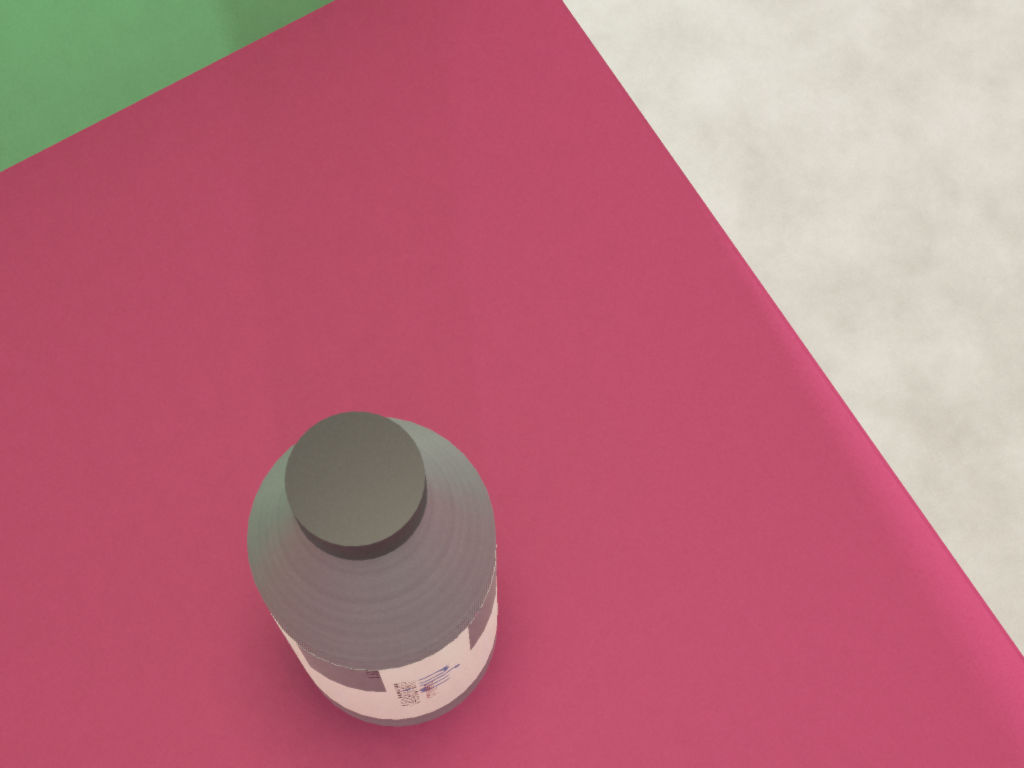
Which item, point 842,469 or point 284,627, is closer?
point 284,627

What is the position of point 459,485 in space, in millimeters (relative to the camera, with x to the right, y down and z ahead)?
(-12, 24, 407)

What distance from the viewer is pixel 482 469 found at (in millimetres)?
539

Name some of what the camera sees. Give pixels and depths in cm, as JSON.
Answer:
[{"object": "bottle", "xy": [379, 566], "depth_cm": 38.5}]

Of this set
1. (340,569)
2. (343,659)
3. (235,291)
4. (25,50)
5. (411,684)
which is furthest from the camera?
(235,291)

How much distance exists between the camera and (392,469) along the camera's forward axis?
0.371m

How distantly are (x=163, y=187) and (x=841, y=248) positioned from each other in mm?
740

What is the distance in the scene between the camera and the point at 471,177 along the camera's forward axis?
0.572 m

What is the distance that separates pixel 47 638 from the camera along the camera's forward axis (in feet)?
1.708

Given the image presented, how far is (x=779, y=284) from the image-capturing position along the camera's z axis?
121.4cm

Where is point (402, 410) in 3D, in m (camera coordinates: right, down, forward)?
(-0.034, 0.008, 0.545)

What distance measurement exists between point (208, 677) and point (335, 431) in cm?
17.1

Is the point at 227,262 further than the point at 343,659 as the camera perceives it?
Yes

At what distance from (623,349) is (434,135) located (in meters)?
0.098

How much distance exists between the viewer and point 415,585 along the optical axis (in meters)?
0.394

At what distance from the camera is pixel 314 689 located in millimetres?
516

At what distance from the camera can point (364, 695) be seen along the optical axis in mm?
460

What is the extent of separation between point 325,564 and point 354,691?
0.082m
